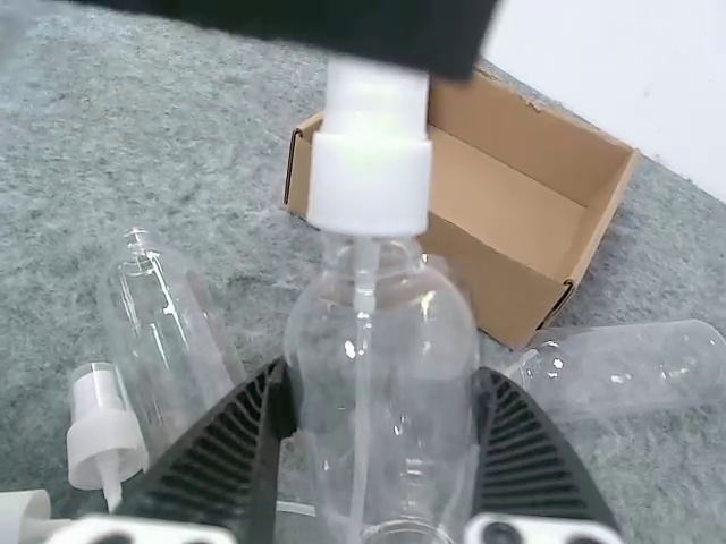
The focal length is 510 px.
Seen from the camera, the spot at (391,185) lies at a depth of 10 cm.
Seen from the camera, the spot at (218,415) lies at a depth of 11 cm.
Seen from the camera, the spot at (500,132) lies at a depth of 35 cm.
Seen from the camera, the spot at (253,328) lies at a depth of 23 cm.
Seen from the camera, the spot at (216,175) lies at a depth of 29 cm.
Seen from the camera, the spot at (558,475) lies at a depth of 9 cm.
